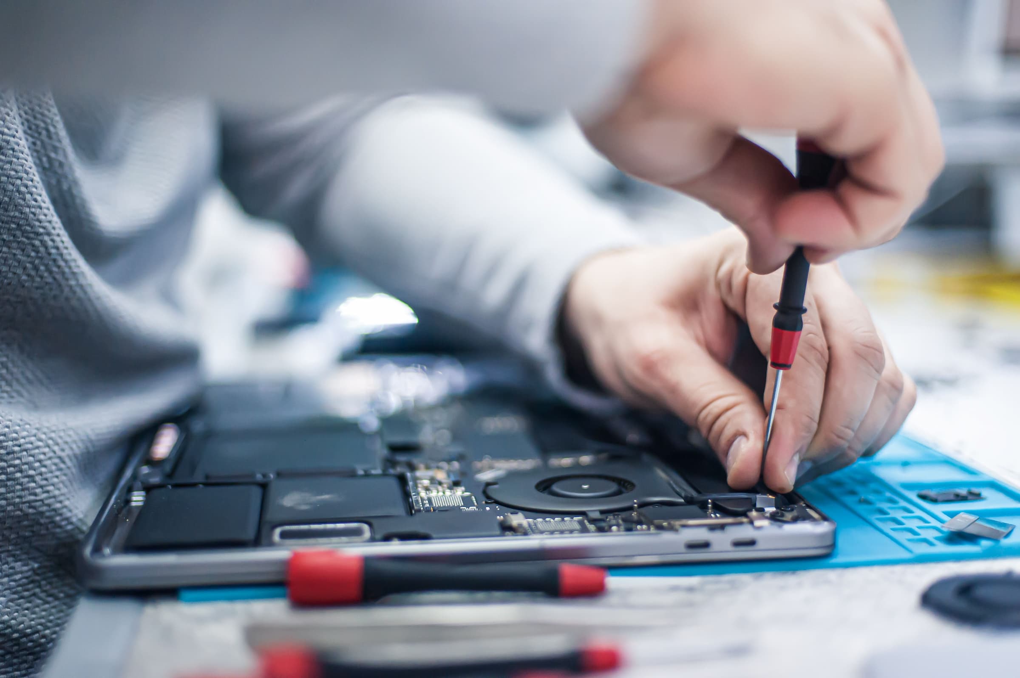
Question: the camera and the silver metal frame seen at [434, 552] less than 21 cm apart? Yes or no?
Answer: No

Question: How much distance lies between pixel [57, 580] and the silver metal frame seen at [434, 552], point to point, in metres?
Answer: 0.144 m

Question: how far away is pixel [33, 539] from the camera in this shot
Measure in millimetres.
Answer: 384 mm

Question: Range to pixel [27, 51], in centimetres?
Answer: 27.6 cm

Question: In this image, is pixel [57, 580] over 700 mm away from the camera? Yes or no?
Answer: No

